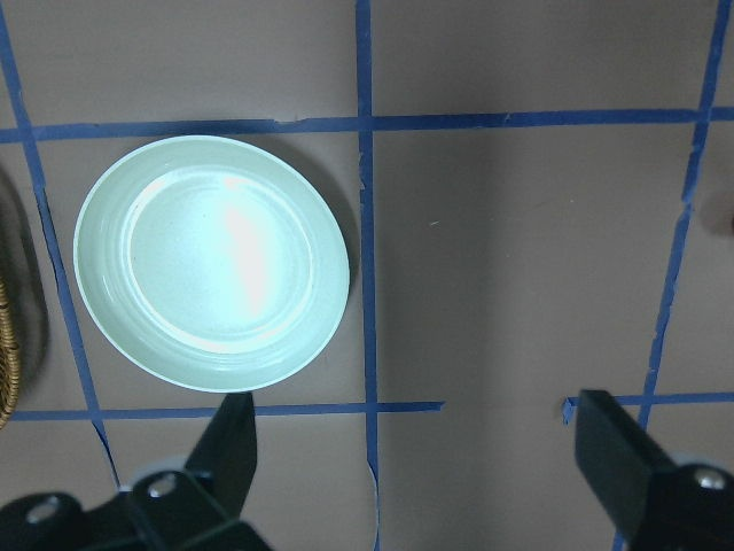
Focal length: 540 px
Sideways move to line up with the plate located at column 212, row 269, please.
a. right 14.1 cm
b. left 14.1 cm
b. left 14.1 cm
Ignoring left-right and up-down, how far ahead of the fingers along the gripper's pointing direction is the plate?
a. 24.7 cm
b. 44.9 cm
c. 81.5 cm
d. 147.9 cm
a. 24.7 cm
